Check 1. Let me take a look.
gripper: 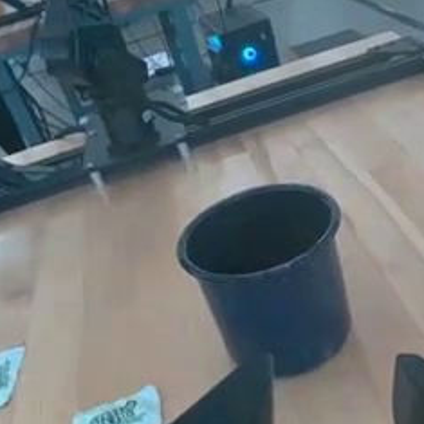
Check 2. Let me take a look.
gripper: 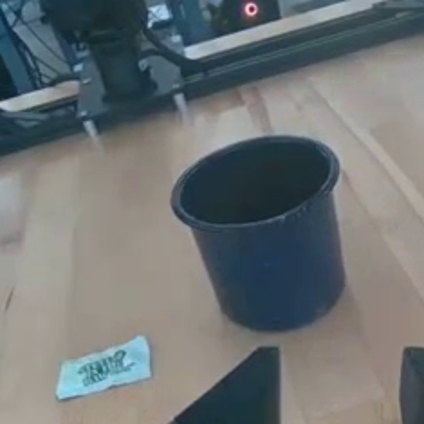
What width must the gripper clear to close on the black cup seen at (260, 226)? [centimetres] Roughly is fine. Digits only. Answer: 8
